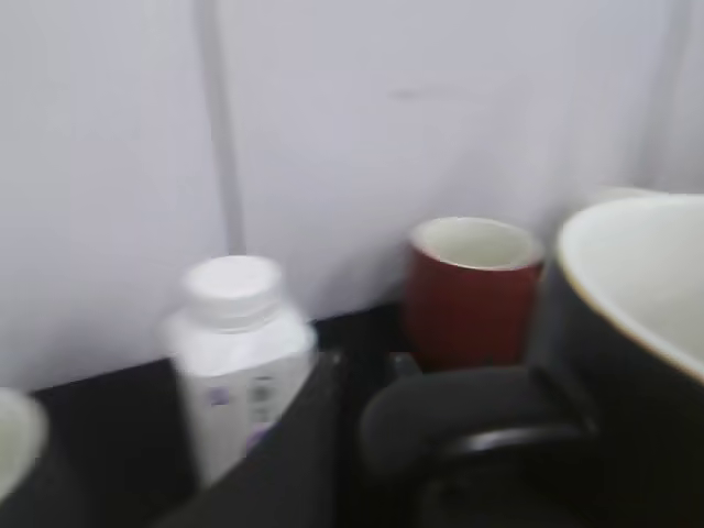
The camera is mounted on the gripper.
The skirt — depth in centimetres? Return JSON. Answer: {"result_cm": null}
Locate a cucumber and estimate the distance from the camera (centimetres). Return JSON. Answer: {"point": null, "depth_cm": null}
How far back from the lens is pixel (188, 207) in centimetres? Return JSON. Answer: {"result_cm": 33.6}
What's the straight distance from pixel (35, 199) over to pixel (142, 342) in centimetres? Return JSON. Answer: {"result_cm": 11.3}
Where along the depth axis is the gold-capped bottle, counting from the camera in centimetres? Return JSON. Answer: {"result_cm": null}
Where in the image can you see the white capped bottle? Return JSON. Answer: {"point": [237, 351]}
